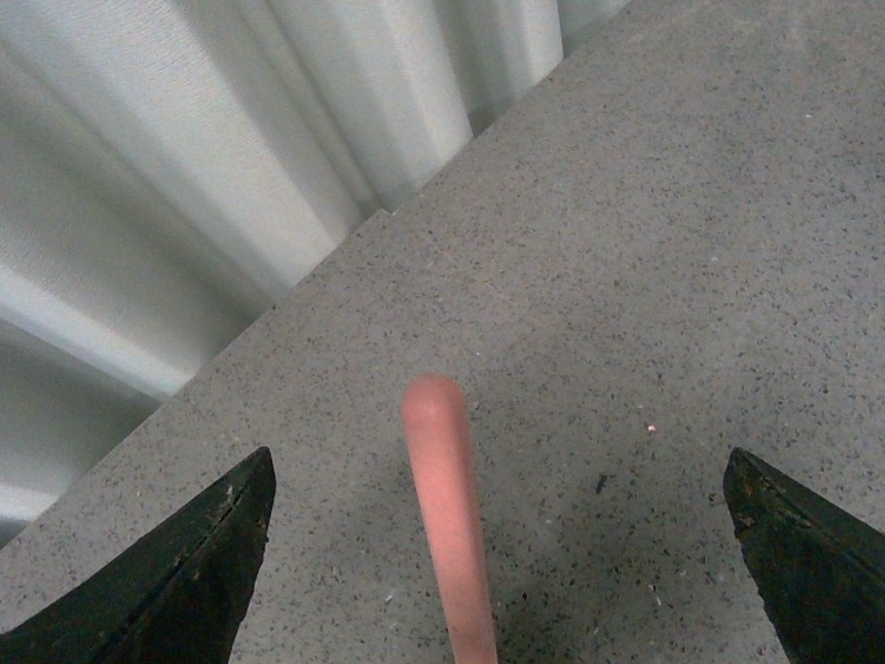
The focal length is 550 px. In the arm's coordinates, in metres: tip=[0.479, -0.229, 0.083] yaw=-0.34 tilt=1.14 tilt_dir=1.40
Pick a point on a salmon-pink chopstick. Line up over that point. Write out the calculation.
Salmon-pink chopstick: at (434, 408)
Where the gripper would land: (591, 599)
Gap right in the image: about 0.003 m
Gap up in the image: about -0.006 m, after correcting for the viewing angle (in raw pixels, the point is above the landing spot)
Image right, in the arm's axes = (cos(yaw), sin(yaw)) = (cos(-0.34), sin(-0.34)) = (0.943, -0.333)
Image up, in the arm's axes = (-sin(yaw), cos(yaw)) = (0.333, 0.943)
Move = gap right * image right + gap up * image up = 0.003 * (0.943, -0.333) + (-0.006) * (0.333, 0.943) = (0.001, -0.007) m
Target = tip + move = (0.479, -0.229) + (0.001, -0.007) = (0.480, -0.236) m
Distance to move = sqrt(0.001^2 + (-0.007)^2) = 0.007 m
Lined up already (within 0.02 m)? 0.007 < 0.02, so yes
